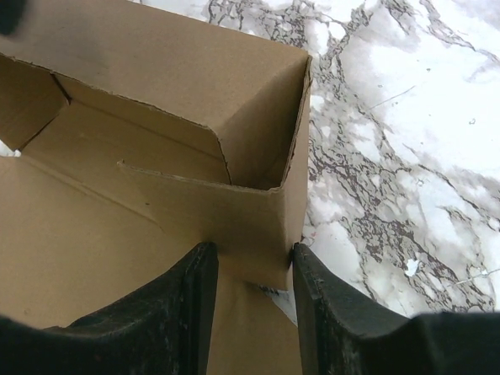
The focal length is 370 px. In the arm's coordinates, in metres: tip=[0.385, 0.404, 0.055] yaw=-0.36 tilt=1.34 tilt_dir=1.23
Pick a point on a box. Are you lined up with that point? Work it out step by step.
Box: at (146, 103)
Where the gripper would land if it went straight down: (253, 250)
Error right in the image ~ -0.022 m
Error up in the image ~ 0.021 m
Image right, in the arm's axes = (cos(yaw), sin(yaw)) = (cos(-0.36), sin(-0.36)) = (0.936, -0.352)
Image up, in the arm's axes = (-sin(yaw), cos(yaw)) = (0.352, 0.936)
Move = error right * image right + error up * image up = -0.022 * (0.936, -0.352) + 0.021 * (0.352, 0.936) = (-0.013, 0.027) m
New position = tip + move = (0.385, 0.404) + (-0.013, 0.027) = (0.372, 0.431) m
Distance to move = sqrt((-0.013)**2 + 0.027**2) = 0.030 m
Lined up (within 0.02 m)? 0.030 >= 0.02, so no
